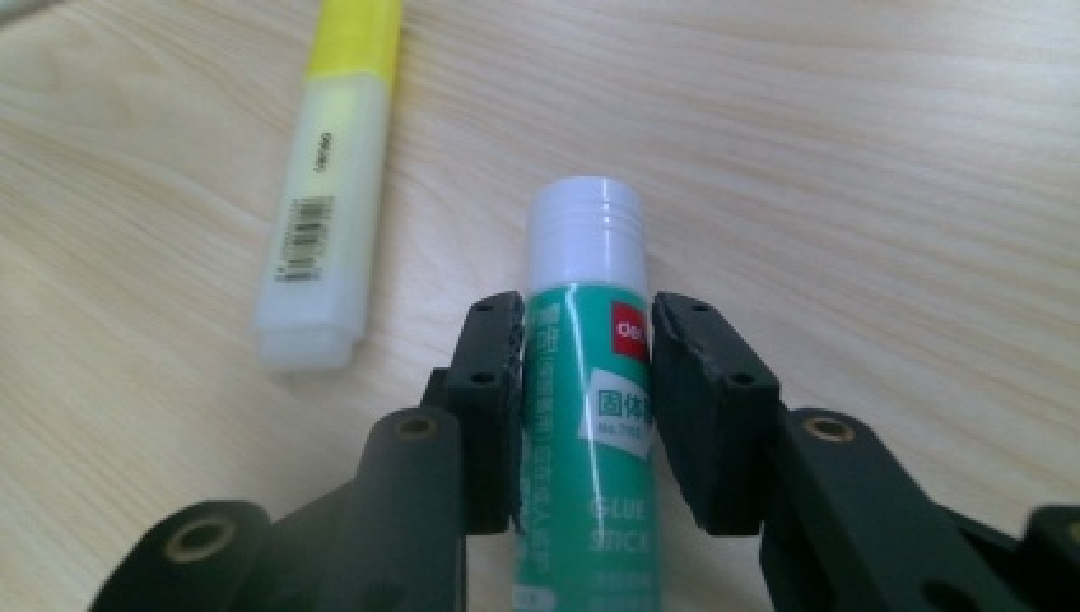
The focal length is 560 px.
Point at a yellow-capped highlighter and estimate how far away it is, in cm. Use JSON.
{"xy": [324, 192], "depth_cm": 13.5}
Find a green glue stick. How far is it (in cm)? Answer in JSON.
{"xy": [587, 251], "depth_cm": 9.8}
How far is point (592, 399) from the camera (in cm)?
8.5
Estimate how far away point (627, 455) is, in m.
0.083
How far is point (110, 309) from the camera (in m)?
0.147
